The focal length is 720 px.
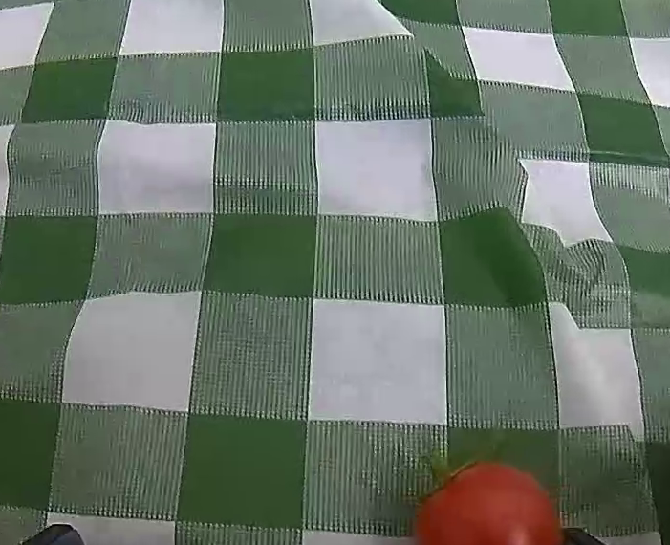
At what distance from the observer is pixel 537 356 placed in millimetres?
169

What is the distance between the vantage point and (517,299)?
6.96 inches

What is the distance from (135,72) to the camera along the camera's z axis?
0.206m

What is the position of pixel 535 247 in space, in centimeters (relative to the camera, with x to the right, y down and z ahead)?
(5.3, -0.7, 18.3)

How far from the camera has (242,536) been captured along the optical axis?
14.6cm

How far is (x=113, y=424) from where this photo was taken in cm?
15.8

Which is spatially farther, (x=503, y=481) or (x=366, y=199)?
(x=366, y=199)

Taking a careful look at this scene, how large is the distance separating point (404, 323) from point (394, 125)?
0.199 feet

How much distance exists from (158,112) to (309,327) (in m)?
0.080

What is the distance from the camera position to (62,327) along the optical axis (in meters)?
0.171

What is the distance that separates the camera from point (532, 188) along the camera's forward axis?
0.194 m

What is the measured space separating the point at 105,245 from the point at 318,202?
5.8 cm

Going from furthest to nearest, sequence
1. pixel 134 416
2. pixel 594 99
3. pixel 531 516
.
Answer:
1. pixel 594 99
2. pixel 134 416
3. pixel 531 516

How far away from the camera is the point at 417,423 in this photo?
16.2 cm

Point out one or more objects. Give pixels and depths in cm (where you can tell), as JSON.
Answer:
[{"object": "green stem", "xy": [443, 470]}, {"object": "green-and-white checked tablecloth", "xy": [244, 154], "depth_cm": 19.6}]

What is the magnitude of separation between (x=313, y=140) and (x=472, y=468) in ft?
0.338

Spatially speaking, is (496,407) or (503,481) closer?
(503,481)

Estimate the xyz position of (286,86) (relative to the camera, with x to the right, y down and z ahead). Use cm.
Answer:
(-1.4, -5.5, 20.4)
